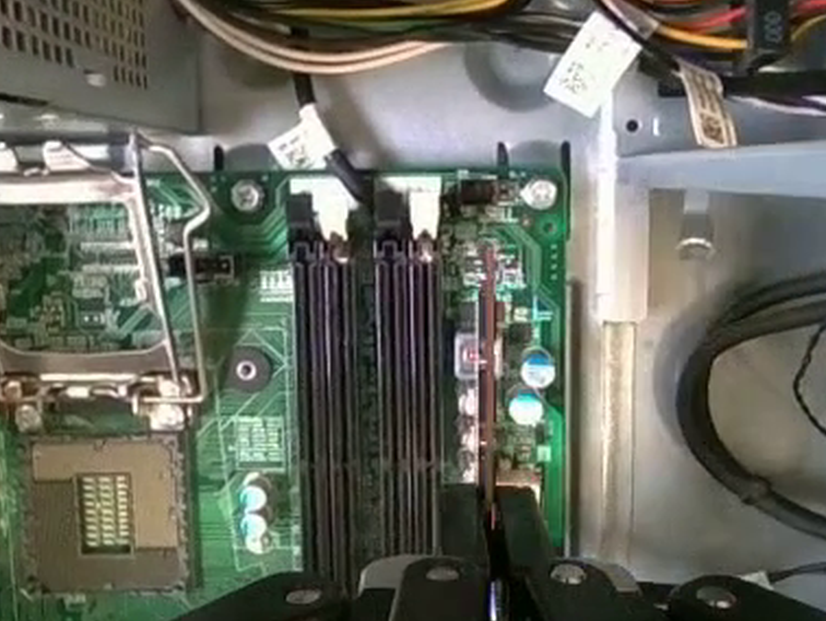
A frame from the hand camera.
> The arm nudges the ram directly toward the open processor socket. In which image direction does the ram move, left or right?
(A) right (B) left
(B) left
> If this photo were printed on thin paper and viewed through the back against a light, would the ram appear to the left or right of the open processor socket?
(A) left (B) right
(A) left
